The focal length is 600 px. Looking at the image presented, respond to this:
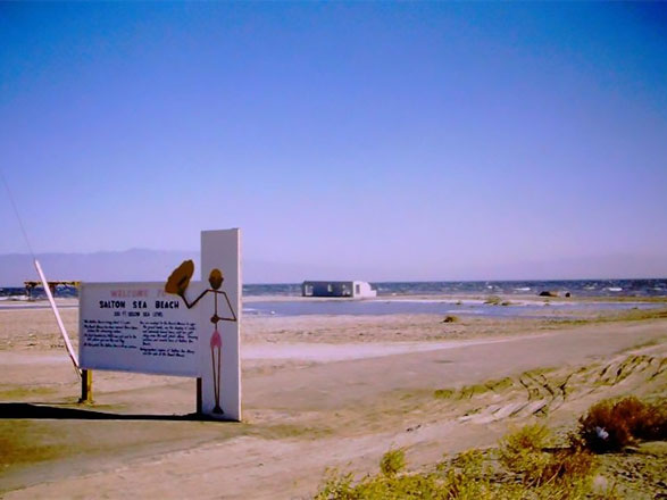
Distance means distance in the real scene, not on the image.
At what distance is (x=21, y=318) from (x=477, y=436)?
37.2m

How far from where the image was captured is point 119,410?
10.4 metres

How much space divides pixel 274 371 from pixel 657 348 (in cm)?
1140

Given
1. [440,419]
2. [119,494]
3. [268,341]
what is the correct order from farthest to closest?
[268,341]
[440,419]
[119,494]

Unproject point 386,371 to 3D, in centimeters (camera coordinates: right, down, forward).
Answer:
(131, 298, 1488)

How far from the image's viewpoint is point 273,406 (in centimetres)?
1090

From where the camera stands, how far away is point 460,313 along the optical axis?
4476 centimetres

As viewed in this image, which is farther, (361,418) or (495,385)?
(495,385)

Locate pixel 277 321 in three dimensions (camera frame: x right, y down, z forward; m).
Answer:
(-3.40, 4.35, 36.93)

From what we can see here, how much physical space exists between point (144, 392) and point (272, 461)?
19.6 feet

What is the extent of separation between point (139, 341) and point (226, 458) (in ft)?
12.5

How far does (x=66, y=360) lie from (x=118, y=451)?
11.2 meters

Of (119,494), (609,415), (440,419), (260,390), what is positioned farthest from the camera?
(260,390)

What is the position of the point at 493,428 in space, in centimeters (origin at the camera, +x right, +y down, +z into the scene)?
(238, 266, 899)

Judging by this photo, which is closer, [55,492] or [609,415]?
[55,492]

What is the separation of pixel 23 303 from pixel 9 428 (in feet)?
208

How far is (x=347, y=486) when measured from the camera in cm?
508

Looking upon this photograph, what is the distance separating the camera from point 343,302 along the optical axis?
224 feet

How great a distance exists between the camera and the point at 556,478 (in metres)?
5.66

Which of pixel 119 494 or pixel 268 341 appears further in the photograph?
pixel 268 341

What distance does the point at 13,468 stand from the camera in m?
7.02

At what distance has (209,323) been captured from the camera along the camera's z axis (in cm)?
989

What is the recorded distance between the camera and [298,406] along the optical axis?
10.9 metres
